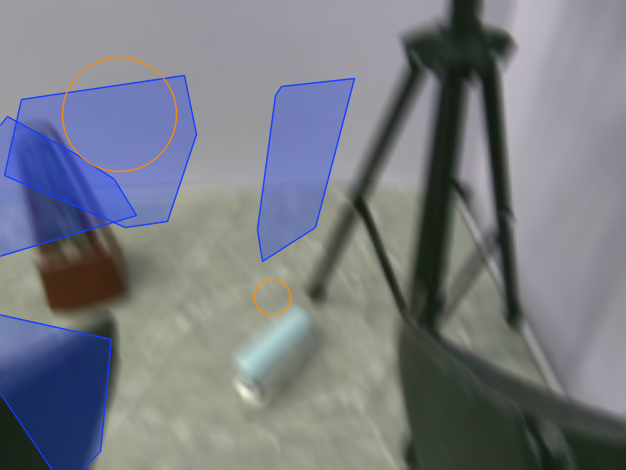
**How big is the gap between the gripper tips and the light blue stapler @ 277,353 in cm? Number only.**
31.9

